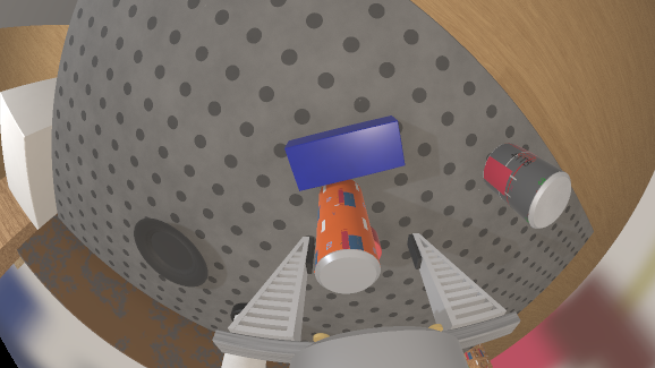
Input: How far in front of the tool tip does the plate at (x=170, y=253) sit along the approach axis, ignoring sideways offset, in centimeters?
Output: 14.9
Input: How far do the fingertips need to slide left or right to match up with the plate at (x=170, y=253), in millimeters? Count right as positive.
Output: -307
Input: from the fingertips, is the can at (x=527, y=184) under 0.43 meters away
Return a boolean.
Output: True
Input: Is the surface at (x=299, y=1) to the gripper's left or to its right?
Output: left
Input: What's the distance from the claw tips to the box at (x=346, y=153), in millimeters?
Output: 137
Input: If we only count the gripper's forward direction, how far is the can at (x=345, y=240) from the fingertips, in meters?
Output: 0.045
